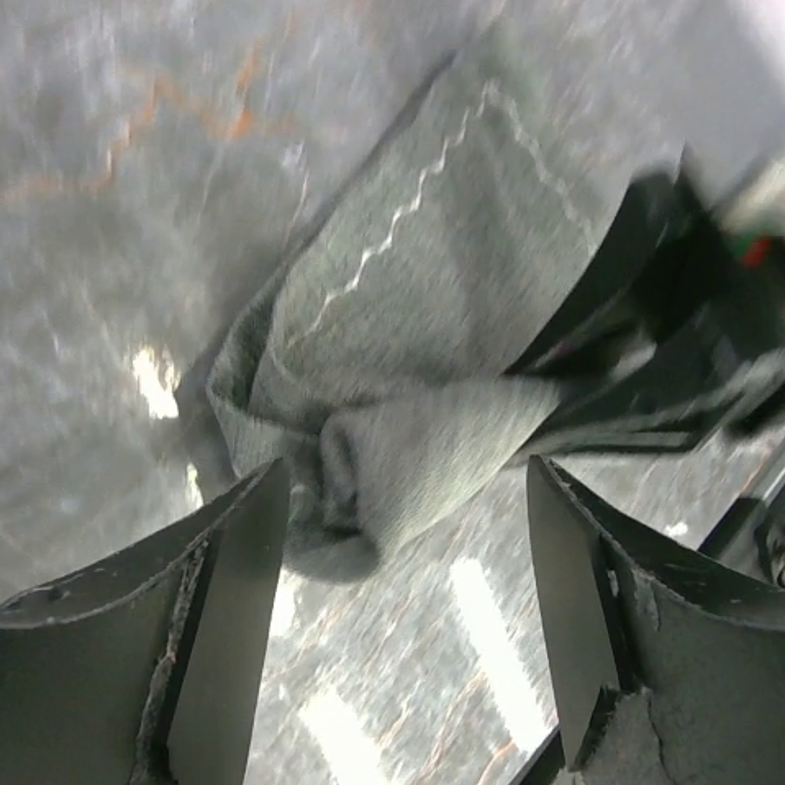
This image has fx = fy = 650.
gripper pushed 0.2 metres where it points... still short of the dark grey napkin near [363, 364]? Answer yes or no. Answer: No.
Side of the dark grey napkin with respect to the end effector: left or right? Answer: left
